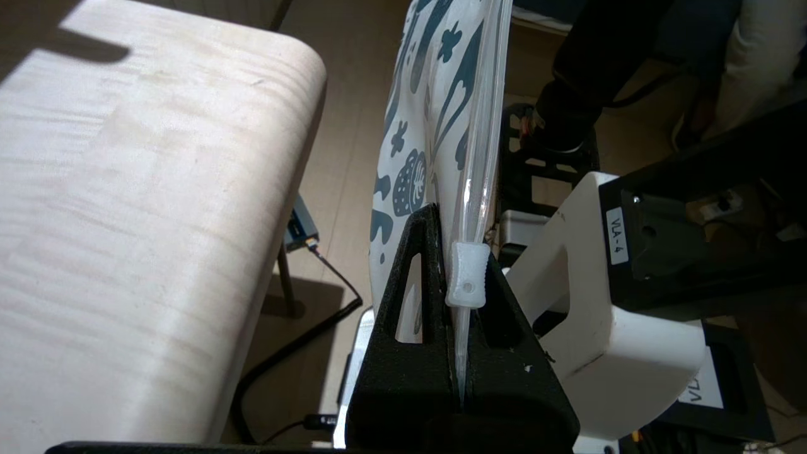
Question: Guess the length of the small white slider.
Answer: about 1.5cm

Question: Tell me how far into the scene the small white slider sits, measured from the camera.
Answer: about 9.1cm

